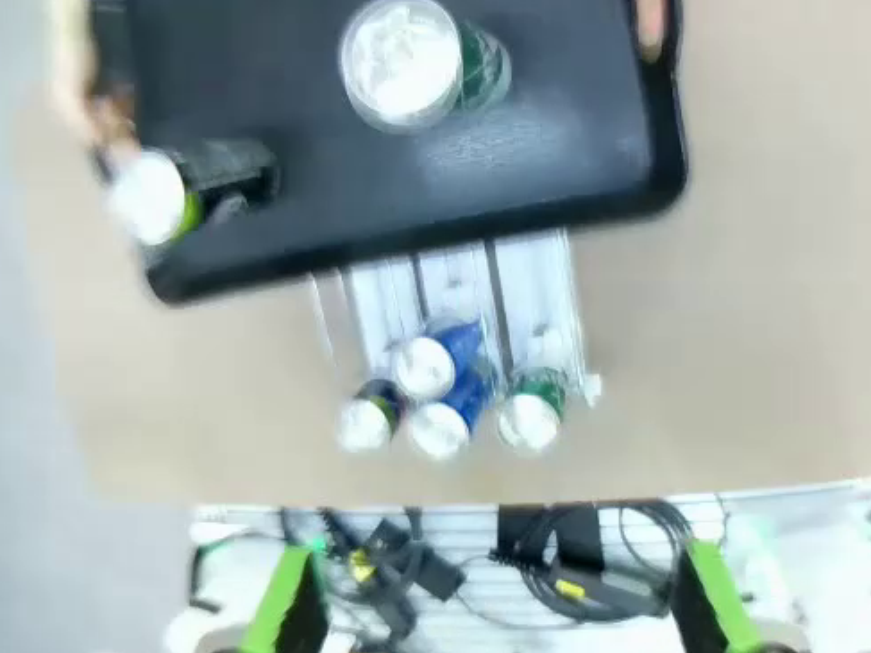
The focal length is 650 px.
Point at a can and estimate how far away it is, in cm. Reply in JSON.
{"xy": [431, 360], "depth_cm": 49.4}
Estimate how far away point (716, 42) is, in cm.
51.1
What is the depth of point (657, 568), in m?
0.848
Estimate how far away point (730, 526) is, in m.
0.809
